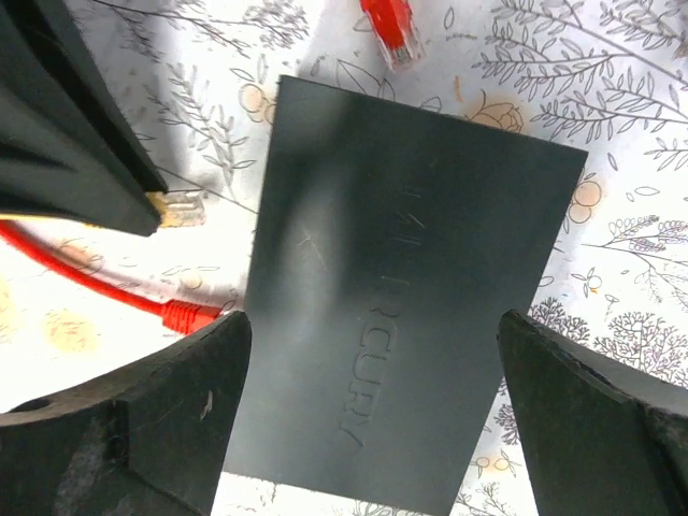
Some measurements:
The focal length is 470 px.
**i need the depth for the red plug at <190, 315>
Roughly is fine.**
19 cm

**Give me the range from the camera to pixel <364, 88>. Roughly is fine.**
17 cm

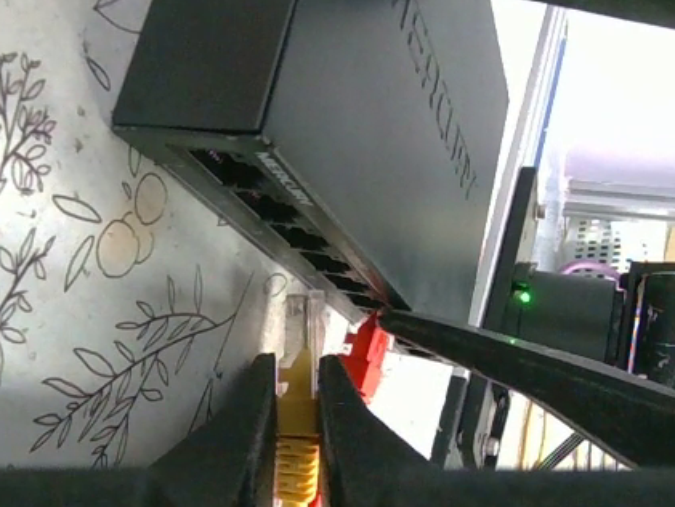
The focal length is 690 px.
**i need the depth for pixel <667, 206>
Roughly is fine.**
77 cm

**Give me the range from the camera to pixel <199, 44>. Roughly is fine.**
10 cm

